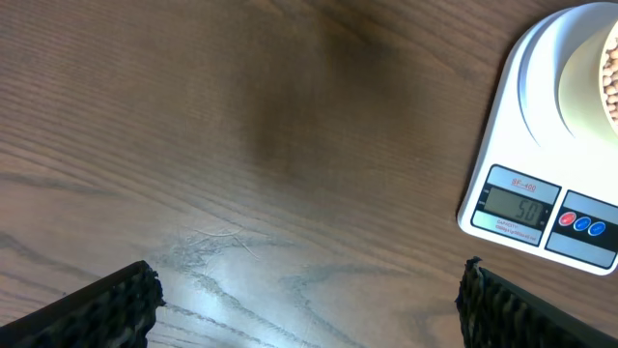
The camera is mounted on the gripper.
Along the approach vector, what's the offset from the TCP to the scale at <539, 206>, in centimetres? about 15.5 centimetres
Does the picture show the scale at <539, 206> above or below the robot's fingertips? above
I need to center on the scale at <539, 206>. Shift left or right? right
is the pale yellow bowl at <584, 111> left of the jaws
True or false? false
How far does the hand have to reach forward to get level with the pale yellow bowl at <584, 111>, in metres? about 0.155 metres
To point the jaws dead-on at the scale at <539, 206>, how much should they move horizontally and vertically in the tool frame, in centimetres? 19.4 centimetres right, 6.9 centimetres down
